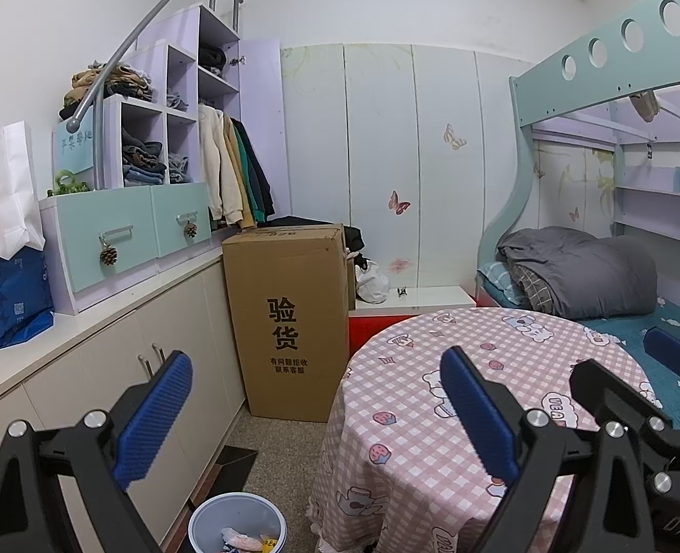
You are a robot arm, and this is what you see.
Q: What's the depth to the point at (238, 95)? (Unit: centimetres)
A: around 152.2 centimetres
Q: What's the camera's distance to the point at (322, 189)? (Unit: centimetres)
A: around 174.7 centimetres
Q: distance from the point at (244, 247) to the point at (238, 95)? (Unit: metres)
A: around 1.032 metres
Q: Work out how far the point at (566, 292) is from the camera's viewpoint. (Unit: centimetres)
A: around 110.6 centimetres
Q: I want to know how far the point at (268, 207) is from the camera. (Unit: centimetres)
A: around 146.3 centimetres
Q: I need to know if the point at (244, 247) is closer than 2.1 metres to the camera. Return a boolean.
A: true
